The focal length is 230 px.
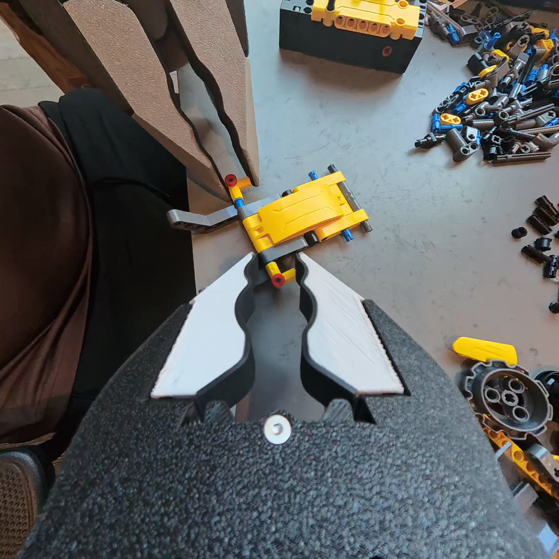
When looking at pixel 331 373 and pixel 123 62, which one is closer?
pixel 331 373

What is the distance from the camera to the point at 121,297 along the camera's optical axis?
24.1 cm

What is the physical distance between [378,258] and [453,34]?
0.680 feet

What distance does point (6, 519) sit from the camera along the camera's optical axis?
129 millimetres

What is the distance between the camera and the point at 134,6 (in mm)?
118

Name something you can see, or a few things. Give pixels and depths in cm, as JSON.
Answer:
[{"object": "yellow-and-black block", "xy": [357, 30], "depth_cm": 16.5}]

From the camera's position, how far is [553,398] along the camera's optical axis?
5.34 inches

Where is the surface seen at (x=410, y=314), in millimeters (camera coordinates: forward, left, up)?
(153, -86, -23)

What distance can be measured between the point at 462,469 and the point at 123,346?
26.7cm

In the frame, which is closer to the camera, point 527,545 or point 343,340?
point 527,545

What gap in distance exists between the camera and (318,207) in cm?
14.6

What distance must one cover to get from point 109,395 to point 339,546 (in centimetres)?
6.1

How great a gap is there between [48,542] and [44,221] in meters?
0.260

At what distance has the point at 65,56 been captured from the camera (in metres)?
0.104

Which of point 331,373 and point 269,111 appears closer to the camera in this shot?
point 331,373

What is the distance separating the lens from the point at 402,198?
0.170m

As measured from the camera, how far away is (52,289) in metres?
0.213

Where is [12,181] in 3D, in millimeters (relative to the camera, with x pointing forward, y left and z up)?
(193, 220, 81)
